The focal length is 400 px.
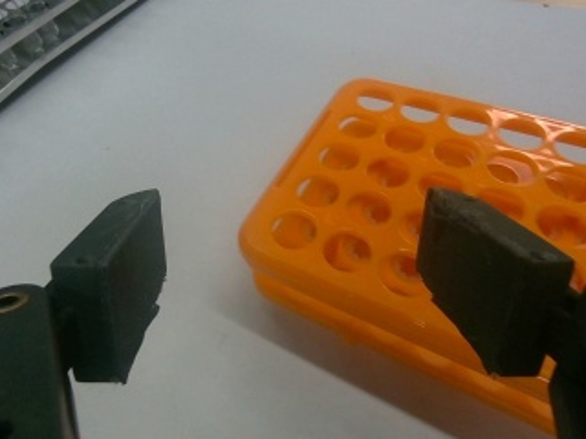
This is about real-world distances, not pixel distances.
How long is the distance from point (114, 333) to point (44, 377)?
0.061 ft

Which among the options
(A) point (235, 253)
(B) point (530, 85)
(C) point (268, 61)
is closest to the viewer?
(A) point (235, 253)

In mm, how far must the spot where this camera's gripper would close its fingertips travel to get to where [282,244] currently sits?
47

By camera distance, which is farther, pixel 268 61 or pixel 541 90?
pixel 268 61

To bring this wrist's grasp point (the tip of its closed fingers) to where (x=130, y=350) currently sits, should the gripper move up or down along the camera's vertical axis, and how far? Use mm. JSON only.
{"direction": "down", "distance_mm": 19}

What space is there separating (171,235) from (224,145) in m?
0.074

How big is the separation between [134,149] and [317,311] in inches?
6.96

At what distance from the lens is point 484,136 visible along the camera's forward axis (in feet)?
0.601

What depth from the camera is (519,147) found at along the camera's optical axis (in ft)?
0.601

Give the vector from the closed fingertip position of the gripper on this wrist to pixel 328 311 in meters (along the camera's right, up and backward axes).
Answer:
(0.014, -0.030, -0.047)

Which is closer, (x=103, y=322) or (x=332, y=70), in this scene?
(x=103, y=322)

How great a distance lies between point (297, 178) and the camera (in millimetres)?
175

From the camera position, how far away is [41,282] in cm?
20.5

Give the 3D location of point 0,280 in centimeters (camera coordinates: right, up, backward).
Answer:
(-16.1, -3.4, -20.6)

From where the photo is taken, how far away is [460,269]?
87 millimetres

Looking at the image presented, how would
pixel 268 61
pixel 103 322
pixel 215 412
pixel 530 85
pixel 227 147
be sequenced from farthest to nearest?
pixel 268 61
pixel 530 85
pixel 227 147
pixel 215 412
pixel 103 322

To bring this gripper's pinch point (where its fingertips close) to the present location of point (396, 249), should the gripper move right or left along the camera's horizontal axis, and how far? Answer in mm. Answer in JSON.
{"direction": "right", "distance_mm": 38}

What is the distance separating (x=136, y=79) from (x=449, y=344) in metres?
0.296

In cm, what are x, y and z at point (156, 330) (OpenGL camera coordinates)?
(-6.6, -5.3, -18.7)

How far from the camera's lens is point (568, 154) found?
192 mm

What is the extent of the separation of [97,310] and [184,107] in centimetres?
24.6

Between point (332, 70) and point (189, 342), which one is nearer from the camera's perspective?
point (189, 342)

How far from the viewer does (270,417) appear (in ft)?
0.533

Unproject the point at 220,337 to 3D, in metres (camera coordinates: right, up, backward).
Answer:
(-0.034, -0.055, -0.183)

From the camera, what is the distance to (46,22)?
0.305 metres

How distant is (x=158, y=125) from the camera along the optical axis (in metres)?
0.277

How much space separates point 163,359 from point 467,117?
0.181 meters
